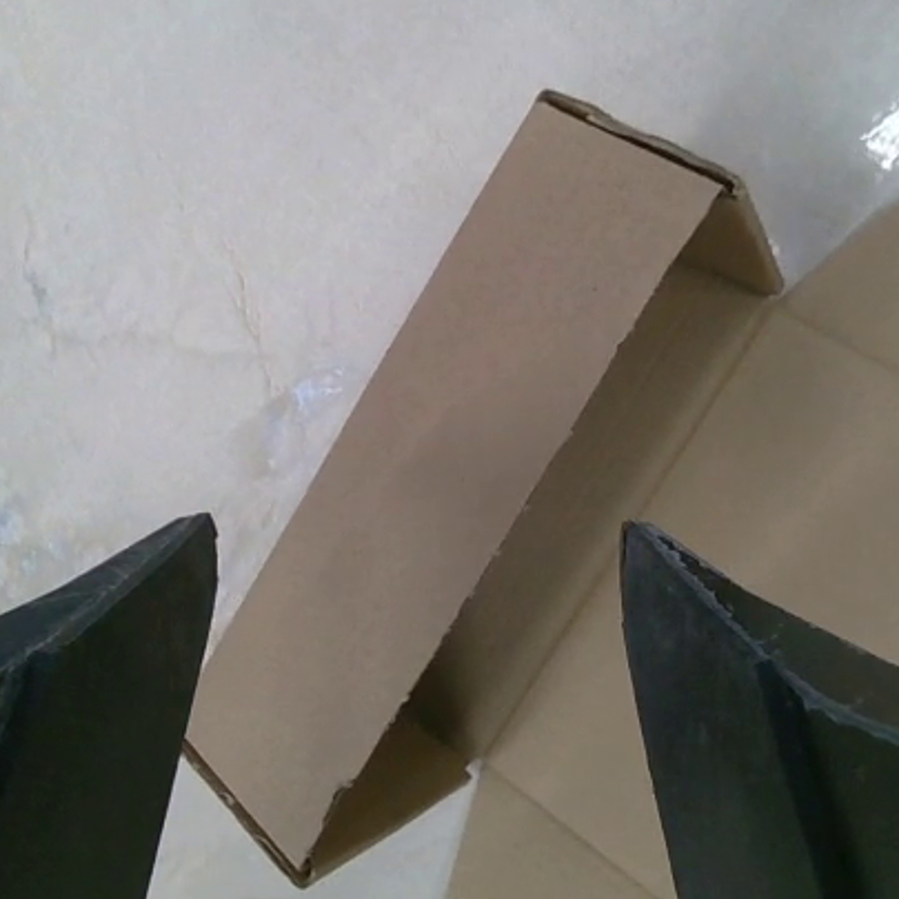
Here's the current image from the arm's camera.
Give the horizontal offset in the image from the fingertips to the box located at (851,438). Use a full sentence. To line the gripper up with the box located at (851,438), it needs to move 12.2 centimetres to the right.
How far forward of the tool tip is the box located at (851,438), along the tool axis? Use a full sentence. To be level with the box located at (851,438), the gripper must still advance 7.7 centimetres.
